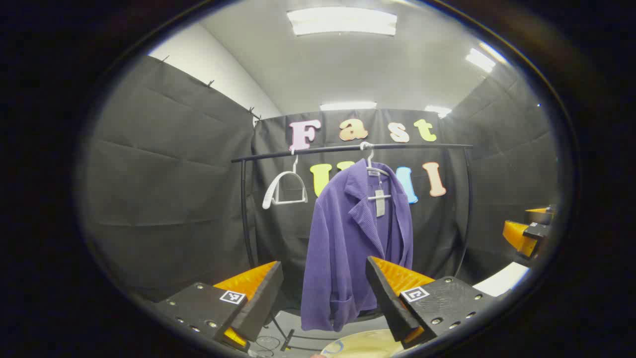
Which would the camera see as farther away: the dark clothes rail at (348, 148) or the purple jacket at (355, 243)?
It would be the dark clothes rail.
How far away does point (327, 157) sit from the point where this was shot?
About 117.8 centimetres.
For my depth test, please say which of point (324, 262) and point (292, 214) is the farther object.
Probably point (292, 214).
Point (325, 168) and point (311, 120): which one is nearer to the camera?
Point (325, 168) is nearer the lens.
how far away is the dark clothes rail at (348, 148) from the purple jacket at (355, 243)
Roughly 33.1 centimetres in a straight line.
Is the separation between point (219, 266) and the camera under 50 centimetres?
no
